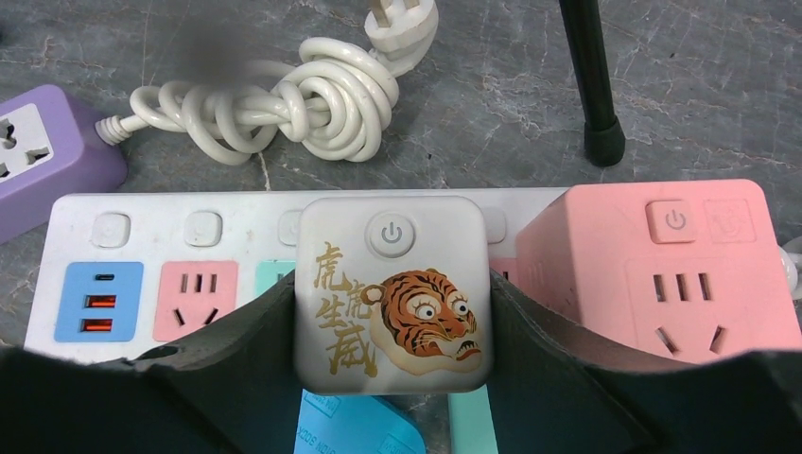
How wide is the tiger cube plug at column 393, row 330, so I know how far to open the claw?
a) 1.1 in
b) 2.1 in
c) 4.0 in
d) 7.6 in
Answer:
b) 2.1 in
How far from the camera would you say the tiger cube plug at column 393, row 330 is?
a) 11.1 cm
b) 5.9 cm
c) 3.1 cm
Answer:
a) 11.1 cm
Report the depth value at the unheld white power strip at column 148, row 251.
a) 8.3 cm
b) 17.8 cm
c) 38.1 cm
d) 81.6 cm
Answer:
b) 17.8 cm
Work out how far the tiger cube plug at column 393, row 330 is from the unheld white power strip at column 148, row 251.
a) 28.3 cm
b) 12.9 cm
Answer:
b) 12.9 cm
